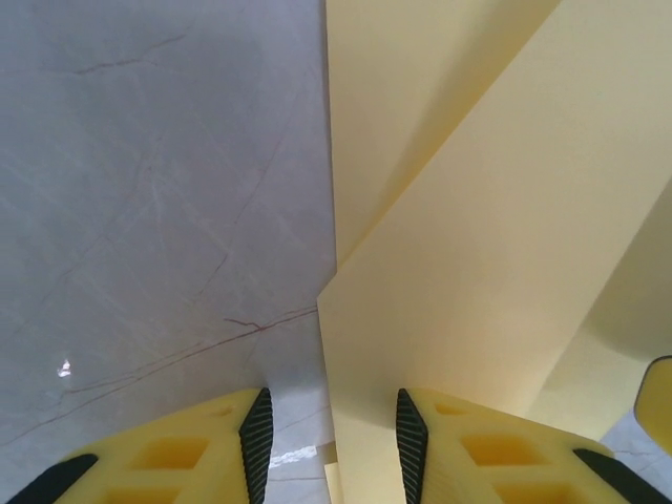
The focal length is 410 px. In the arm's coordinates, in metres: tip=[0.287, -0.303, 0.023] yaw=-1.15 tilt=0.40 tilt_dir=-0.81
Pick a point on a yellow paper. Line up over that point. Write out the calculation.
Yellow paper: pixel (412, 63)
Going straight down, the gripper lands at: (324, 394)
Error right in the picture ≈ 0.018 m
Error up in the picture ≈ 0.072 m
Picture right, in the arm's axes = (cos(yaw), sin(yaw)) = (cos(-1.15), sin(-1.15)) = (0.408, -0.913)
Picture up, in the arm's axes = (-sin(yaw), cos(yaw)) = (0.913, 0.408)
Move = error right × picture right + error up × picture up = 0.018 × (0.408, -0.913) + 0.072 × (0.913, 0.408) = (0.073, 0.013) m
Goal = tip + move = (0.287, -0.303) + (0.073, 0.013) = (0.360, -0.290) m
Length of the move = √(0.073² + 0.013²) = 0.074 m
Lined up before moving (within 0.02 m)? 0.074 ≥ 0.02, so no
